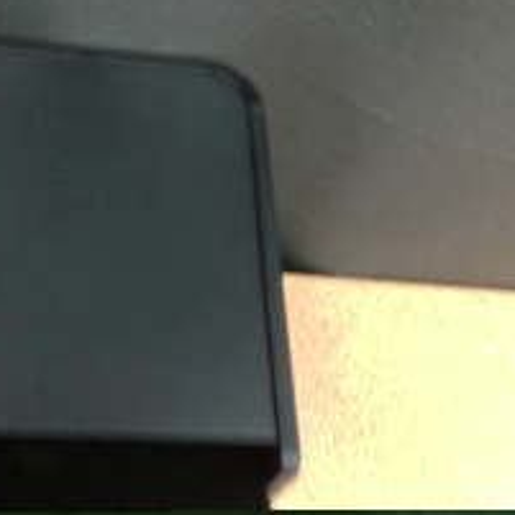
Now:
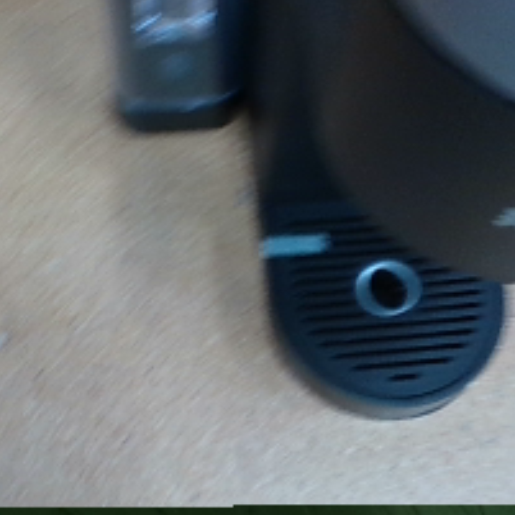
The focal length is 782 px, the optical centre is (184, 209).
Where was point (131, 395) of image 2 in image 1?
out of view
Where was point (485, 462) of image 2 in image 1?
out of view
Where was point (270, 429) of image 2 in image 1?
out of view
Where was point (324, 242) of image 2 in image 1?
out of view
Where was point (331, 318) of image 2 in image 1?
out of view
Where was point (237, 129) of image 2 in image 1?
out of view
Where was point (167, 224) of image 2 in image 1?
out of view
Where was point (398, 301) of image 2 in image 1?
out of view
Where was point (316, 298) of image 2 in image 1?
out of view
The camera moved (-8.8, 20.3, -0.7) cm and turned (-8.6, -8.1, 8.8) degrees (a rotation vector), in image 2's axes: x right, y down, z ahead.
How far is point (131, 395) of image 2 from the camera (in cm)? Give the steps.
Match in image 1: out of view, so can't triangulate
Depth by eye ≈ 40.3 cm
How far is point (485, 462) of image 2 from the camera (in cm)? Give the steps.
Match in image 1: out of view, so can't triangulate
Depth by eye ≈ 38.6 cm
